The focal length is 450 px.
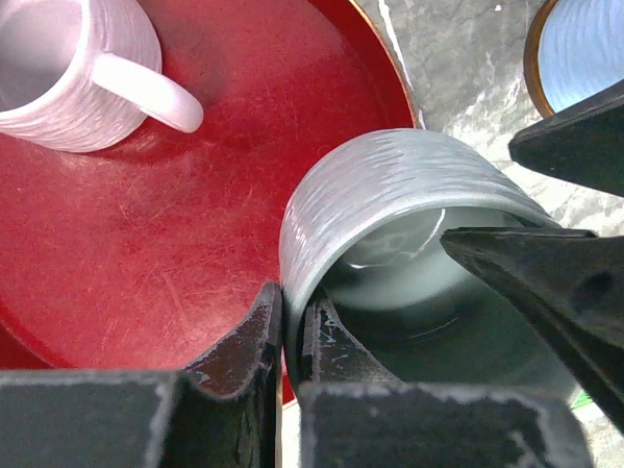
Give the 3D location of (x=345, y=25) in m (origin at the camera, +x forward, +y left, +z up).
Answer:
(0.267, -0.020, 0.123)

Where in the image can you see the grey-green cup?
(378, 186)

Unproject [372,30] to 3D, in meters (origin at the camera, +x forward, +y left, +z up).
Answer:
(0.253, -0.034, 0.114)

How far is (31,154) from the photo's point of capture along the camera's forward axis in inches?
10.90

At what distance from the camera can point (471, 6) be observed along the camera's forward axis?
0.28 meters

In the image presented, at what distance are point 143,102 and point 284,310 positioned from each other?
0.437ft

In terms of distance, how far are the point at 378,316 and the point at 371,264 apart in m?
0.02

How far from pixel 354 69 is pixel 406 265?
0.484ft

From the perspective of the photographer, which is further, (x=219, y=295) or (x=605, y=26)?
(x=219, y=295)

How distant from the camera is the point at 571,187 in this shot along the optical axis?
11.59 inches

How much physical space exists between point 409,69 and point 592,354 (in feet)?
0.75

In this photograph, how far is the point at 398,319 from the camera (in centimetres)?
18.2

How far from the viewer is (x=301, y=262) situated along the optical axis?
12.5 cm

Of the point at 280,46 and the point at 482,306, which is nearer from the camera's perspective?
the point at 482,306

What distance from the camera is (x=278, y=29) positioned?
27.4 centimetres

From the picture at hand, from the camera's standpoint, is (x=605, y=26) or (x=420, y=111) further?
(x=420, y=111)

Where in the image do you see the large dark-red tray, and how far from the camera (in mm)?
(140,246), 284 mm

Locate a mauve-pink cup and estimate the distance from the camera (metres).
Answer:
(36, 59), 0.270 metres

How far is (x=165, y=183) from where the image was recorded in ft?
0.92

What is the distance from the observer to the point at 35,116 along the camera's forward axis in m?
0.20
